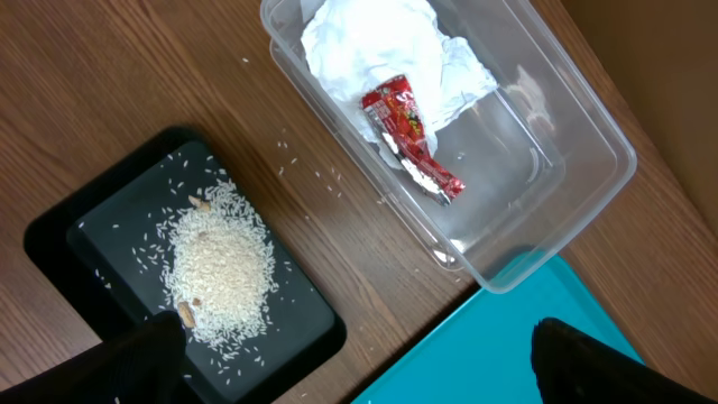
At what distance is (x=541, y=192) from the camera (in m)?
0.42

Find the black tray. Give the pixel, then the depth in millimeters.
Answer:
(67,235), 359 millimeters

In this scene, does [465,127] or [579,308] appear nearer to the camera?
[465,127]

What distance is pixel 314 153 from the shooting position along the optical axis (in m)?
0.39

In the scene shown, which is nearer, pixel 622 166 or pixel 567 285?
pixel 622 166

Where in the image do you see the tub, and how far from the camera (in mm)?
[561,146], 397 mm

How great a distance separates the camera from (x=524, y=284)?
42.8 centimetres

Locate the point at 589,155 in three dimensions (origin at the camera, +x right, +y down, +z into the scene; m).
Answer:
(0.229, -0.049, 0.363)

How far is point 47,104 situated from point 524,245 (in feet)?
1.72

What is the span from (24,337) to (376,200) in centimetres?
38.1

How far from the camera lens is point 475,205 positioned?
1.361 ft

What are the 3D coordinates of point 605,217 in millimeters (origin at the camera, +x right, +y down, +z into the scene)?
(300, 16, 444)

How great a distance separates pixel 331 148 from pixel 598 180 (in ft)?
0.88

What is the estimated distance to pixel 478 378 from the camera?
42.5 centimetres

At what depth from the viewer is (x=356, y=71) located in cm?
36.9

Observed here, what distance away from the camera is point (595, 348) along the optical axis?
7.4cm

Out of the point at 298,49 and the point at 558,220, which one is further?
the point at 558,220

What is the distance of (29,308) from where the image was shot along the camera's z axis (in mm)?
359

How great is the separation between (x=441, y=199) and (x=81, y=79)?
1.242 ft
